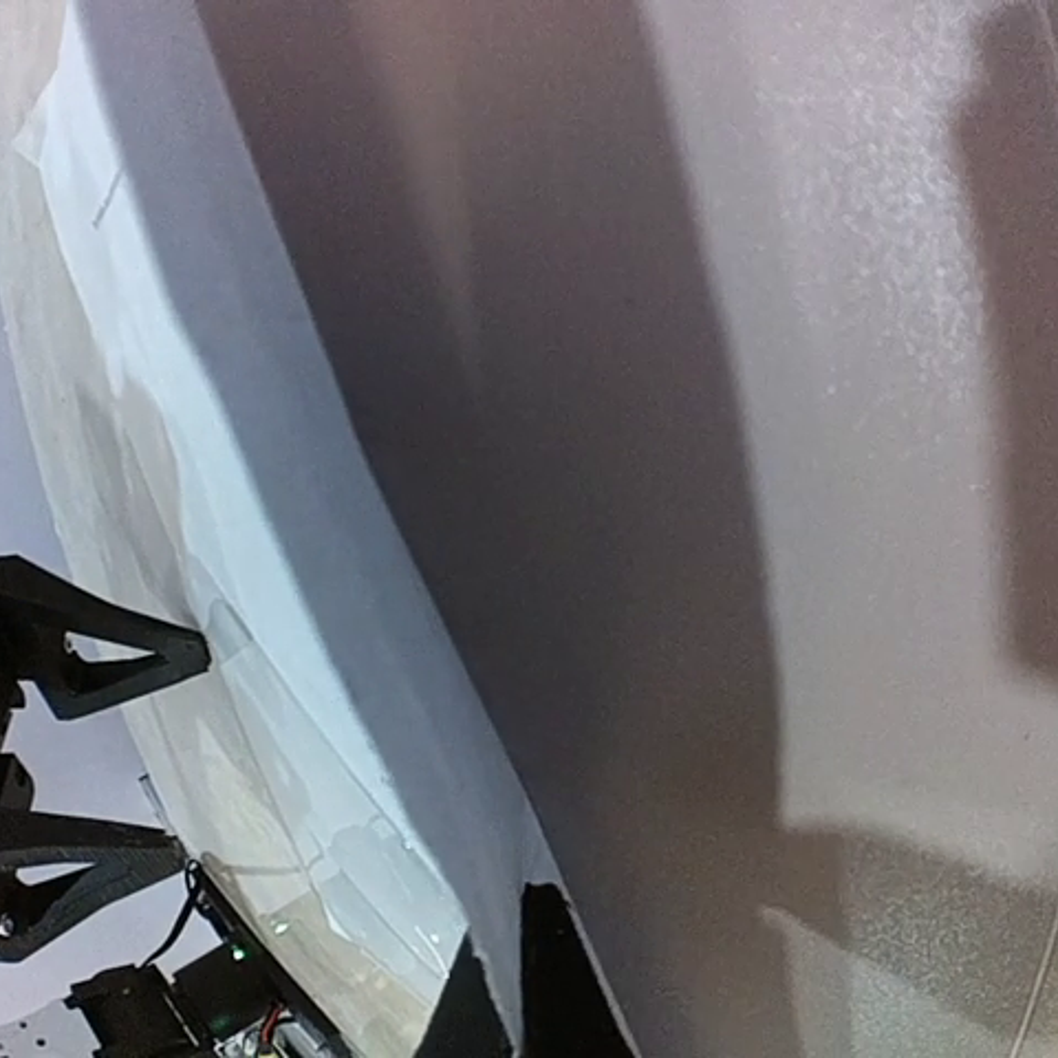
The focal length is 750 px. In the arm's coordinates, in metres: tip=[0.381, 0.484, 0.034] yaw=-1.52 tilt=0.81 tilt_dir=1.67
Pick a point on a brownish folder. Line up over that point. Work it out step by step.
Brownish folder: at (860, 422)
Where the gripper would land: (614, 836)
Gap right in the picture ≈ 0.024 m
Gap up in the picture ≈ 0.069 m
Picture right, in the arm's axes = (cos(yaw), sin(yaw)) = (cos(-1.52), sin(-1.52)) = (0.051, -0.999)
Picture up, in the arm's axes = (-sin(yaw), cos(yaw)) = (0.999, 0.051)
Move = gap right · picture right + gap up · picture up = 0.024 · (0.051, -0.999) + 0.069 · (0.999, 0.051) = (0.070, -0.020) m
New position = tip + move = (0.381, 0.484) + (0.070, -0.020) = (0.451, 0.464) m
Distance to move = √(0.070² + (-0.020)²) = 0.073 m
Lined up to begin with (within 0.02 m)? 0.073 ≥ 0.02, so no
